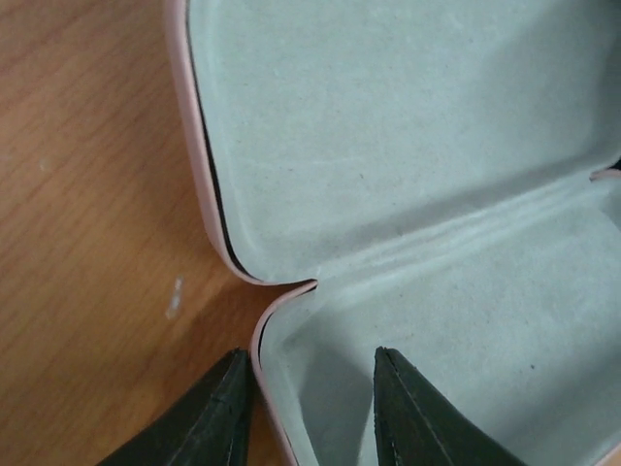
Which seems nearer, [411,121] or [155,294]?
[155,294]

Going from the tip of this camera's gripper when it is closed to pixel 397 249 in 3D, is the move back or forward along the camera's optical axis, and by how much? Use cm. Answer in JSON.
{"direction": "forward", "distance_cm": 2.0}

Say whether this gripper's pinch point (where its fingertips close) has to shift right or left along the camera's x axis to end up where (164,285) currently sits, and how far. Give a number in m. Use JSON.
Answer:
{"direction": "left", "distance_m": 0.037}

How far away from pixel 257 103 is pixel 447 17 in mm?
76

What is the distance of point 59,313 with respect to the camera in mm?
87

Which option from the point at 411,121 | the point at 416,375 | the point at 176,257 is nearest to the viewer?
the point at 416,375

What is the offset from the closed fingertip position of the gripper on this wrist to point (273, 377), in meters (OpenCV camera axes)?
(-0.010, 0.001, 0.001)

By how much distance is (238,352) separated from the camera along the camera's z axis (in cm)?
9.1

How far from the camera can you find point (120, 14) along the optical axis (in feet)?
0.333

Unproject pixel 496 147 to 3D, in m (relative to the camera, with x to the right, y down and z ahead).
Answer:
(0.069, -0.032, 0.137)

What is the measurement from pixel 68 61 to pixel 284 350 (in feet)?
0.303

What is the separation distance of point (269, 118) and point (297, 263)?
0.135 feet

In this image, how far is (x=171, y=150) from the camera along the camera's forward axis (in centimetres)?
10.1

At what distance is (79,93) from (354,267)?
0.086m

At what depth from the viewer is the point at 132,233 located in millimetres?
95

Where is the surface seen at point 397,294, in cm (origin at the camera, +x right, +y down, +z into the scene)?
(2.7, 1.8, 11.5)

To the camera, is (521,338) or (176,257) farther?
(521,338)

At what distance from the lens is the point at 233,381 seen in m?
0.080

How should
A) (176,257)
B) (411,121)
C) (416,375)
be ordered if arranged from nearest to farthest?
(416,375) < (176,257) < (411,121)

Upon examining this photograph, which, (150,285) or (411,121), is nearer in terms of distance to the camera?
(150,285)

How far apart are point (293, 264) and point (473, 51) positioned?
0.101 metres

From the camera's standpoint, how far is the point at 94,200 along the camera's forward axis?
0.093m

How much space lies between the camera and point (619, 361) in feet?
0.457

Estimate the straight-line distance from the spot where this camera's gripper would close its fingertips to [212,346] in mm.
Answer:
26

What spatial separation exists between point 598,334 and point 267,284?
5.15 inches

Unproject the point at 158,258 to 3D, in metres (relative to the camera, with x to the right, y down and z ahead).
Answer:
(-0.038, 0.006, 0.096)

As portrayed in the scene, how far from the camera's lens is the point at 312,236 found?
109mm
